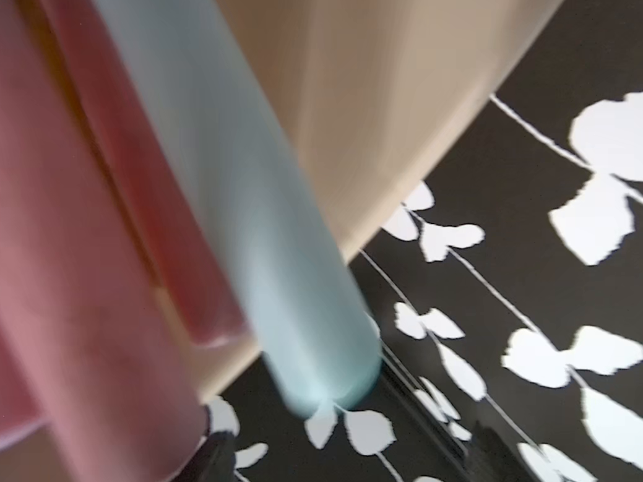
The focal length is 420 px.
**Question:** Distance of point 525,127 from the lens? Use a full sentence.
**Answer:** The camera depth at point 525,127 is 29.9 cm.

**Question:** What's the 3D distance point 437,391 to point 635,128? Use a full sentence.
**Answer:** distance from point 437,391 to point 635,128 is roughly 61.8 cm

**Question:** From the viewpoint of this shot, is point 449,89 under 20 cm away? Return a boolean.
**Answer:** True

**Question:** Which is farther out, point 635,128 or point 400,471? Use a full sentence.
**Answer:** Of point 635,128 and point 400,471, the more distant from the viewpoint is point 400,471.

**Question:** Between point 437,391 and point 20,411, which is nearer the lens? Use a full sentence.
**Answer:** When point 20,411 and point 437,391 are compared by distance to the camera, the closer is point 20,411.

**Question:** Give the depth of point 69,302 relative to the camera. Use a full sentence.
**Answer:** In camera coordinates, point 69,302 has a depth of 8.0 cm.

**Question:** Point 449,89 is how far from point 20,411? Use a full sentence.
**Answer:** A straight line from point 20,411 to point 449,89 would be 11.7 cm long.

